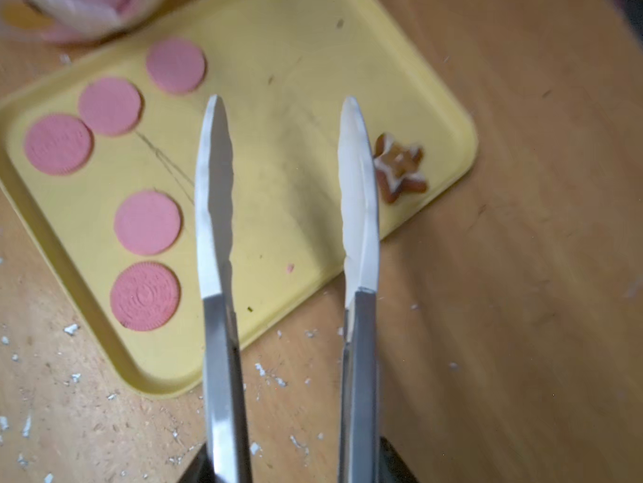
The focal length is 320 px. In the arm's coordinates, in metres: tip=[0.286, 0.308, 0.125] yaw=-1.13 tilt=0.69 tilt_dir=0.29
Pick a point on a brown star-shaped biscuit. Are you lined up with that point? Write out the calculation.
Brown star-shaped biscuit: pixel (399, 167)
Where the gripper would land if it went straight down: (267, 399)
Offset right in the image ≈ 0.091 m
Offset up in the image ≈ 0.151 m
Image right, in the arm's axes = (cos(yaw), sin(yaw)) = (cos(-1.13), sin(-1.13)) = (0.427, -0.904)
Image up, in the arm's axes = (-sin(yaw), cos(yaw)) = (0.904, 0.427)
Move = offset right × image right + offset up × image up = 0.091 × (0.427, -0.904) + 0.151 × (0.904, 0.427) = (0.175, -0.018) m
Goal = tip + move = (0.286, 0.308) + (0.175, -0.018) = (0.461, 0.290) m
Length of the move = √(0.175² + (-0.018)²) = 0.176 m
Lined up (within 0.02 m)? 0.176 ≥ 0.02, so no
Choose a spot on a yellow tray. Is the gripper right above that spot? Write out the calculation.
Yellow tray: pixel (285, 59)
Where the gripper would land if it went straight down: (267, 399)
Offset right in the image ≈ 0.008 m
Offset up in the image ≈ 0.243 m
Image right, in the arm's axes = (cos(yaw), sin(yaw)) = (cos(-1.13), sin(-1.13)) = (0.427, -0.904)
Image up, in the arm's axes = (-sin(yaw), cos(yaw)) = (0.904, 0.427)
Move = offset right × image right + offset up × image up = 0.008 × (0.427, -0.904) + 0.243 × (0.904, 0.427) = (0.223, 0.097) m
Goal = tip + move = (0.286, 0.308) + (0.223, 0.097) = (0.509, 0.405) m
Length of the move = √(0.223² + 0.097²) = 0.243 m
Lined up (within 0.02 m)? 0.243 ≥ 0.02, so no
